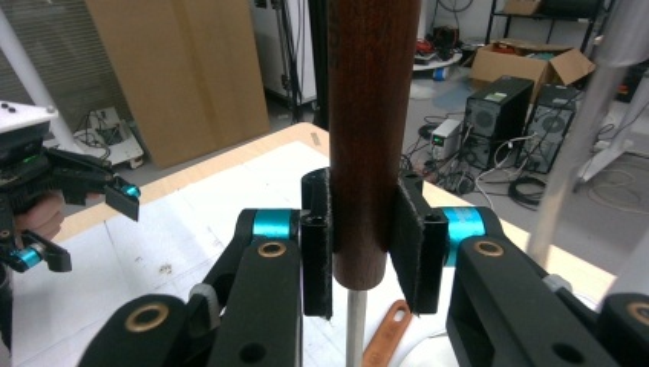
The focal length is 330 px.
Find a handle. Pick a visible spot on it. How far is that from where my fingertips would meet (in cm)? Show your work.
Where the fingertips would meet: at (351, 207), depth ~ 11.2 cm
Handle: at (395, 323), depth ~ 34.6 cm
Forward = object depth - fingertip depth = 34.6 - 11.2 = 23.4 cm
Right of the fingertips ~ 6.5 cm
Down from the fingertips ~ 13.8 cm
Distance = sqrt(forward**2 + right**2 + down**2) = sqrt(23.4**2 + 6.5**2 + 13.8**2) = 27.9 cm
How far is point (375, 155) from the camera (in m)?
0.083
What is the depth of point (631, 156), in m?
1.725
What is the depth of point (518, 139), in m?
1.539
